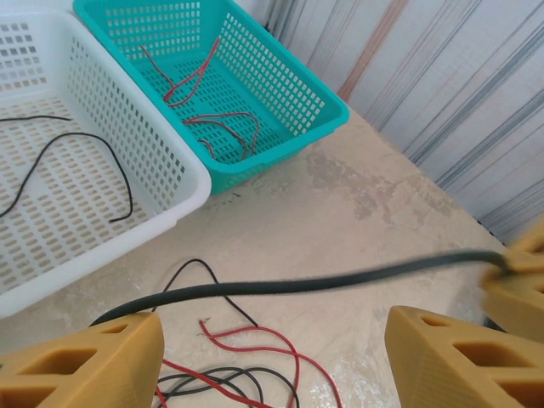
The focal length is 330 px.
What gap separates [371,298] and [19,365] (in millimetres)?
442

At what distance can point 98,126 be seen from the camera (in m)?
0.443

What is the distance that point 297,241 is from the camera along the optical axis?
0.464m

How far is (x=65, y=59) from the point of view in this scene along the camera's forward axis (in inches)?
17.34

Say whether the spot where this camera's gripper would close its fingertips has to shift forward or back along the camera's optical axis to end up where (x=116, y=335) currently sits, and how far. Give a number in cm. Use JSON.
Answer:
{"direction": "back", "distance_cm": 1.8}

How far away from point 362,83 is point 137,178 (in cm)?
54.3

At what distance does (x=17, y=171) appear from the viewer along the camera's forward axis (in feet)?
1.266

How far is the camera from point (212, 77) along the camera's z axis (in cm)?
60.2

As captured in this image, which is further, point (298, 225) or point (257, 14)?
point (257, 14)

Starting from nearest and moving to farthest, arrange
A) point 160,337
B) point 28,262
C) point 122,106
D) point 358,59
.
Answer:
1. point 160,337
2. point 28,262
3. point 122,106
4. point 358,59

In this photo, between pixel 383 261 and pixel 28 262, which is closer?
pixel 28 262

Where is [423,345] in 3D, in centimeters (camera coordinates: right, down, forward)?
(3.3, 3.1, 7.1)

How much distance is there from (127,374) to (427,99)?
71.9 cm

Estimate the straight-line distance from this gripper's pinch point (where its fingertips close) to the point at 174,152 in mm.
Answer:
298

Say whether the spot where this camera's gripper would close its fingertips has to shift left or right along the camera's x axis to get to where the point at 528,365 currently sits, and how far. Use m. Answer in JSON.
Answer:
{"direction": "right", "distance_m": 0.047}

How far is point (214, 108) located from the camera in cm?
55.9

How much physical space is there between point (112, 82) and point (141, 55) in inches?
7.38

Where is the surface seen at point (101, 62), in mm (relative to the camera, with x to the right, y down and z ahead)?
(-203, -169, 398)

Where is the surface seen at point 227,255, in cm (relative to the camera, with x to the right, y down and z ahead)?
(-5.2, 6.8, 42.0)

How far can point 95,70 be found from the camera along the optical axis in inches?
16.15

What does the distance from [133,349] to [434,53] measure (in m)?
0.706

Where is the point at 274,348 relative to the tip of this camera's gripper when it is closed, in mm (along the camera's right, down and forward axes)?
(5, 130, 276)

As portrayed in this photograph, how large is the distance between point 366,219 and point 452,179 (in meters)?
0.286

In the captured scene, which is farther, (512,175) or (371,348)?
(512,175)

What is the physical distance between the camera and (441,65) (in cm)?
61.2

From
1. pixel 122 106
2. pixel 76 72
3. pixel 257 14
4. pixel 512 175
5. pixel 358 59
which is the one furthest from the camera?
pixel 257 14

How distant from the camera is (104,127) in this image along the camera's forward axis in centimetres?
43.4
